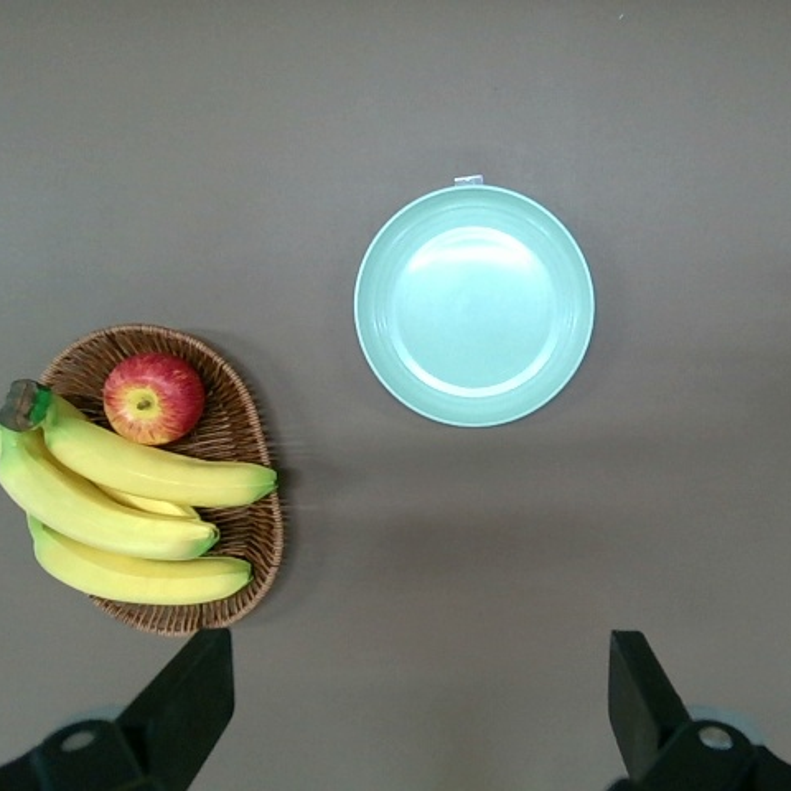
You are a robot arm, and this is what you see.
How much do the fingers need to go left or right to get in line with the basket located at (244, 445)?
left: 17.8 cm
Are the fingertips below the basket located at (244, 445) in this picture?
yes
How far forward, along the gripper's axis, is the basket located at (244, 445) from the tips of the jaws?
38.5 cm
